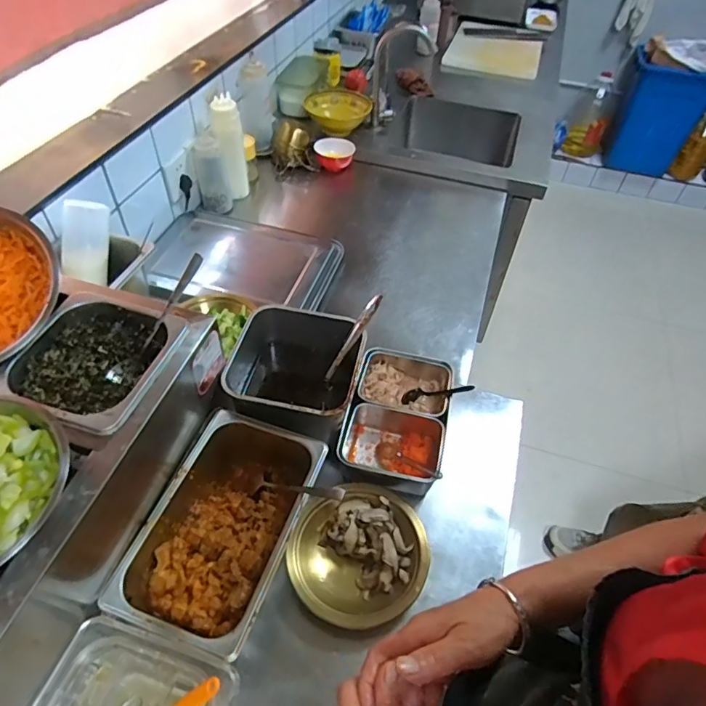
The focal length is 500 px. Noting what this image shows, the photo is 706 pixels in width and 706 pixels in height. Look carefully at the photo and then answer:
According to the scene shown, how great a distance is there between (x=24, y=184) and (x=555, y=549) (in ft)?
5.012

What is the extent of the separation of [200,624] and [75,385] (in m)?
0.303

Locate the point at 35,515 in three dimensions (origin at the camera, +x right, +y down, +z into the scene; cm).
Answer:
(-28.1, 14.4, 44.6)

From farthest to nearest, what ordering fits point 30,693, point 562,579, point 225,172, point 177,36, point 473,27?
point 473,27 → point 177,36 → point 225,172 → point 30,693 → point 562,579

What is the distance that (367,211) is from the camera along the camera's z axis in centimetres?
129.2

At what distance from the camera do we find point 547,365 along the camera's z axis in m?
1.912

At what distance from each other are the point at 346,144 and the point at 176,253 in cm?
53.5

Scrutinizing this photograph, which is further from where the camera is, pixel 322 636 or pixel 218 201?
pixel 218 201

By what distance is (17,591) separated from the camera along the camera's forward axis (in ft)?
1.367

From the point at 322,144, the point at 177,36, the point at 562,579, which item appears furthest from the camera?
the point at 177,36

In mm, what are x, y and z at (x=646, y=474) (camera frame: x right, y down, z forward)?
(958, 397, 1642)

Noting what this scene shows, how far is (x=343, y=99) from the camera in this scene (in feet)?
4.525

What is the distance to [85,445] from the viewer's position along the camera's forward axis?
0.497m

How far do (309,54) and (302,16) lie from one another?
0.169 metres

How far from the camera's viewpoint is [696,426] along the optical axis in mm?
1731

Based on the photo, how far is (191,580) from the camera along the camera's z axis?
577 mm

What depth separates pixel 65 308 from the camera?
61.1 centimetres

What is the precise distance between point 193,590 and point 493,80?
1.841 meters

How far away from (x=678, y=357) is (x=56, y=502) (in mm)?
2124

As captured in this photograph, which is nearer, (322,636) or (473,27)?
(322,636)

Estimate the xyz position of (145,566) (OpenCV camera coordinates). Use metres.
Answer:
(-0.240, 0.247, 0.582)

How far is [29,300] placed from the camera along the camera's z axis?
60.4cm

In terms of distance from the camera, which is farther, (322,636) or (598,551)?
(322,636)
